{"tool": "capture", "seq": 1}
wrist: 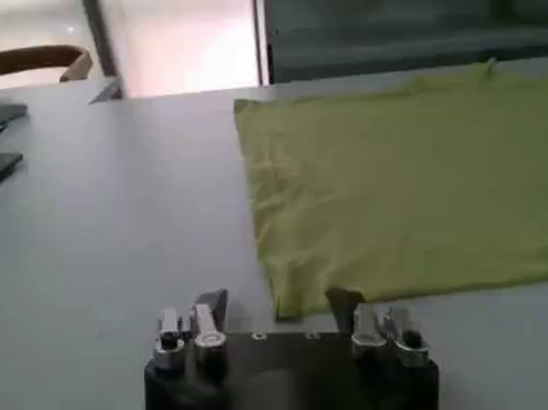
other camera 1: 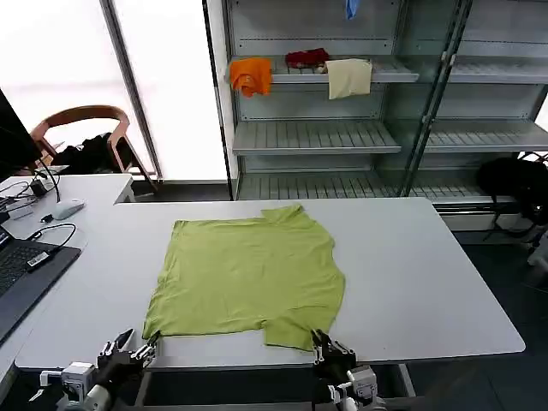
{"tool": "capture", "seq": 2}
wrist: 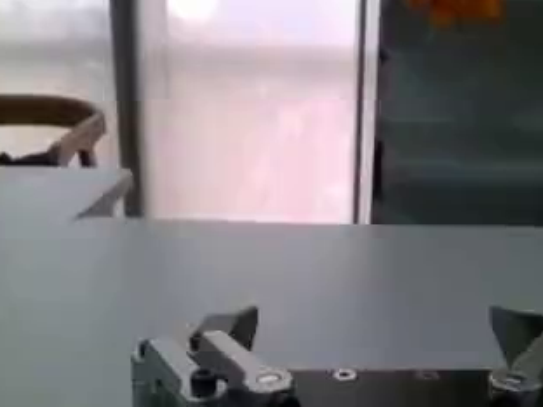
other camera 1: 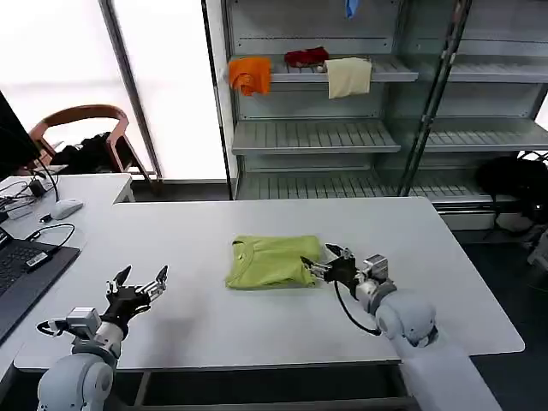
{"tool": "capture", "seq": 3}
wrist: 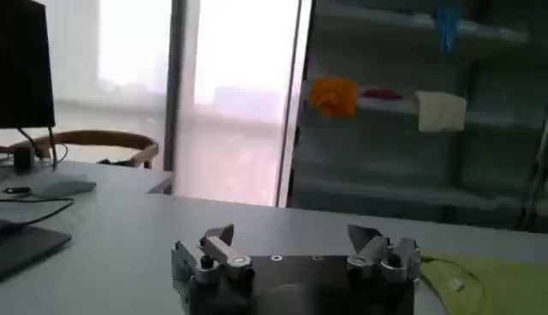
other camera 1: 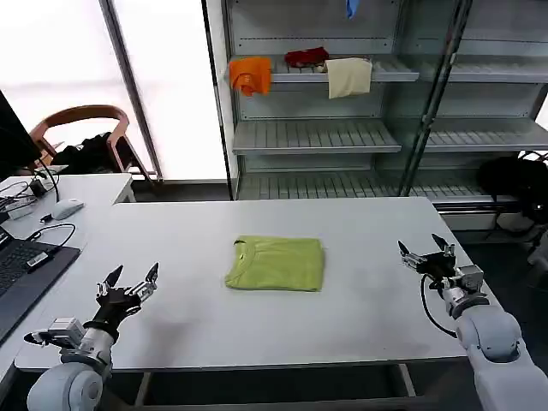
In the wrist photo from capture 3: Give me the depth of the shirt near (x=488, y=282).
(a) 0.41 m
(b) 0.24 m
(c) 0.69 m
(a)
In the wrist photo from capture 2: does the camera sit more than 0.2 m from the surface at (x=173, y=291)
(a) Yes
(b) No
(a)
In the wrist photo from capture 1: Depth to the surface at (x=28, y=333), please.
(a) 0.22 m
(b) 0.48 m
(a)
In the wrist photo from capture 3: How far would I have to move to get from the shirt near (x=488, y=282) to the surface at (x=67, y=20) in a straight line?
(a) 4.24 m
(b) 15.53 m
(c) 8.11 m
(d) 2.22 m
(d)
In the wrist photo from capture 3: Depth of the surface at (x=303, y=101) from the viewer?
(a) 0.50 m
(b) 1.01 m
(b)
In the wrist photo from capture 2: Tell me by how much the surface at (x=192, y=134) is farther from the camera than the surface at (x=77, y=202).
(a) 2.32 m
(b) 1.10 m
(b)
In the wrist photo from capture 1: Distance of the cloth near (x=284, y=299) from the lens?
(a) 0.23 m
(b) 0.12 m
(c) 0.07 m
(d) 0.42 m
(a)
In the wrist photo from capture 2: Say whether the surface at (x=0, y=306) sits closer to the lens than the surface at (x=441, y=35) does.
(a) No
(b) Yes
(b)
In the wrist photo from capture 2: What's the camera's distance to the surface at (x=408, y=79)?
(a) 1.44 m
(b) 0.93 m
(a)
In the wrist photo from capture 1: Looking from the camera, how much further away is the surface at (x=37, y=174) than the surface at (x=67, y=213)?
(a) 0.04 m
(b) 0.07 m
(b)
